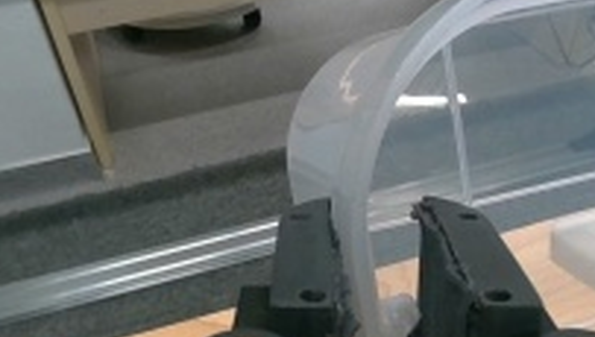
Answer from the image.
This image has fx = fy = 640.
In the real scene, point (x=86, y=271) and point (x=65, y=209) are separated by 20 cm, point to point.
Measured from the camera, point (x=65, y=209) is 132 cm away.
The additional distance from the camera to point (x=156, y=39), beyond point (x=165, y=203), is 49 cm.
